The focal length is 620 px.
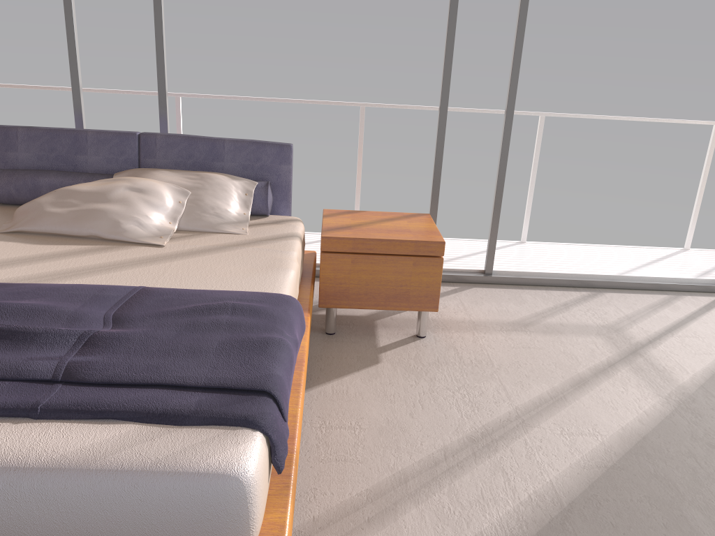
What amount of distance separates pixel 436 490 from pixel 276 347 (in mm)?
824

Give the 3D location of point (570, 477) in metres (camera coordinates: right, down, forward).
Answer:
(0.79, 0.78, 2.30)

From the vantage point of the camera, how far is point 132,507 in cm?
136

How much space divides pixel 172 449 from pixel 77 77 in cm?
298

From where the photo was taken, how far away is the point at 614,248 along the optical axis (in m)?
4.91

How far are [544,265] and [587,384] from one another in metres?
1.57

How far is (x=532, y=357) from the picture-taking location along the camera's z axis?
3202 mm

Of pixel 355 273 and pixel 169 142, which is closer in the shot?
pixel 355 273

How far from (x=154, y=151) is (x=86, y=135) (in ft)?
1.21

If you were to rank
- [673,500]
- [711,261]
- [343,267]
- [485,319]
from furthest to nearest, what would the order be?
[711,261] → [485,319] → [343,267] → [673,500]

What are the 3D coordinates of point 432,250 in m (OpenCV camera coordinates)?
(0.38, -0.09, 3.13)

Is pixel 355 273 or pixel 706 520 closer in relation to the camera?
pixel 706 520

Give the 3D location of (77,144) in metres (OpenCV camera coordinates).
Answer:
(-1.52, -0.67, 3.38)

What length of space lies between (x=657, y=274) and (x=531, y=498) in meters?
2.75

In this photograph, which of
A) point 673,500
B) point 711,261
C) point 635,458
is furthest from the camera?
point 711,261

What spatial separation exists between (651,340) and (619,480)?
1.42 metres

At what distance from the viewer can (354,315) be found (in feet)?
11.7

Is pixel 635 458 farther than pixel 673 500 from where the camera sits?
Yes

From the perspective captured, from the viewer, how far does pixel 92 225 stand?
2.81 m

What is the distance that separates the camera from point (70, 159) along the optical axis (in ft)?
11.1

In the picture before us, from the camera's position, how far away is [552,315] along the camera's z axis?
3749mm

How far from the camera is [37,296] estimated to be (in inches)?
83.7

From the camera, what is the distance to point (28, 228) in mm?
2824
